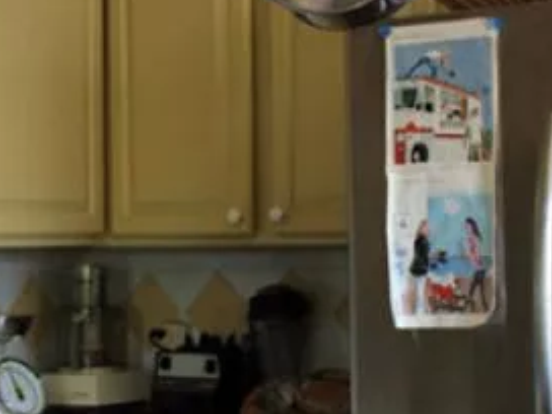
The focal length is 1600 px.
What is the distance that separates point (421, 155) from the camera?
2.92 m

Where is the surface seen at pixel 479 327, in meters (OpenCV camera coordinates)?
(0.36, 0.21, 2.85)

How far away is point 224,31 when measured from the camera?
12.2 feet

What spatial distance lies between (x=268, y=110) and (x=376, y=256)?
80cm

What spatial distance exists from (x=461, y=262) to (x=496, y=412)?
27cm

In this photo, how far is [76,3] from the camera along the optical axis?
12.5 ft

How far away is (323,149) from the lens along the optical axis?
11.8ft

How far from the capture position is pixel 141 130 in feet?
12.6

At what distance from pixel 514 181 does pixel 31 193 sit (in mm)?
1291

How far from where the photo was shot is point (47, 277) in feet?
13.8

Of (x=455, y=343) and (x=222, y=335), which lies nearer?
(x=455, y=343)

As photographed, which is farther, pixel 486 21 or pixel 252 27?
pixel 252 27

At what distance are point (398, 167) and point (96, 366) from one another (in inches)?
56.3

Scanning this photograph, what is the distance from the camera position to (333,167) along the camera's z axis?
11.8ft

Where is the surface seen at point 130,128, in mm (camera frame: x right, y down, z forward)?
(-348, -188, 3849)

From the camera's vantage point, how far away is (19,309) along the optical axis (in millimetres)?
4084

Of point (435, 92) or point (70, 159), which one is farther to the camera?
point (70, 159)

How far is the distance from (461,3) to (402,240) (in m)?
0.44

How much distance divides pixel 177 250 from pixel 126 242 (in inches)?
10.7

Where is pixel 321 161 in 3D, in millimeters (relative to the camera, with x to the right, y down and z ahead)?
(101, -101, 3594)

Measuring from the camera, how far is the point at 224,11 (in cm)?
371
